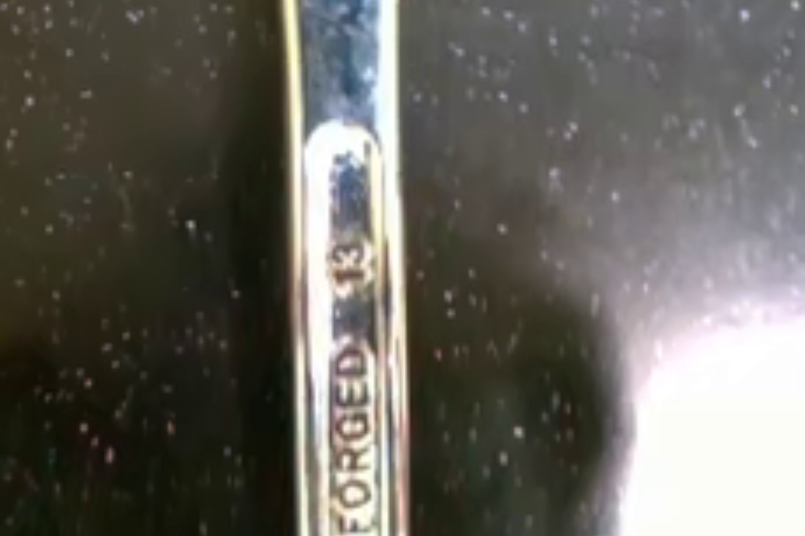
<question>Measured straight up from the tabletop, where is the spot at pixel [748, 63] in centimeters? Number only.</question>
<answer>0.0</answer>
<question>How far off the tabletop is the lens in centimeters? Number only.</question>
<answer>13.0</answer>
